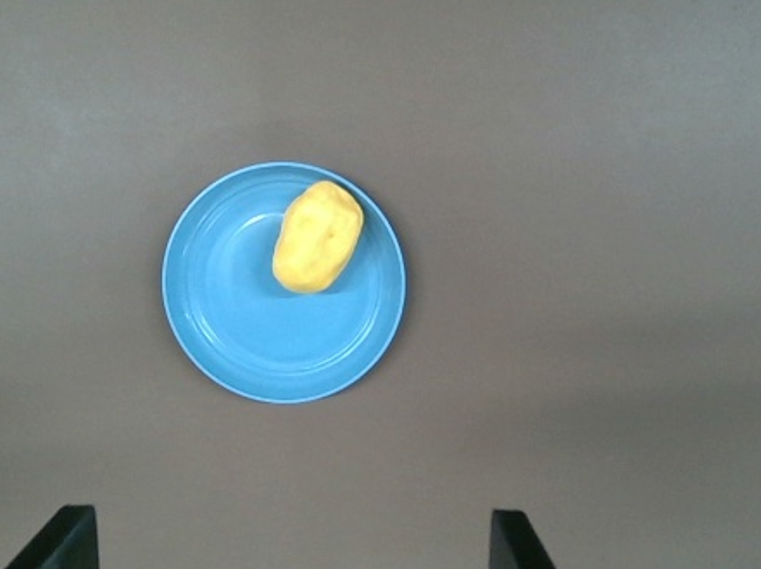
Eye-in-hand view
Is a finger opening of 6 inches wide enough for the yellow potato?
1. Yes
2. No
1
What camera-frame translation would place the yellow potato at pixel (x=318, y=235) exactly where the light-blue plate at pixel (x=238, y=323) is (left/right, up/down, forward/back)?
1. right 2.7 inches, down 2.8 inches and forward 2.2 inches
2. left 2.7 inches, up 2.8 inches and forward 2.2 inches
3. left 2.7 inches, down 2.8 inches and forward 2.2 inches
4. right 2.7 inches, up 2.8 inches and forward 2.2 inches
3
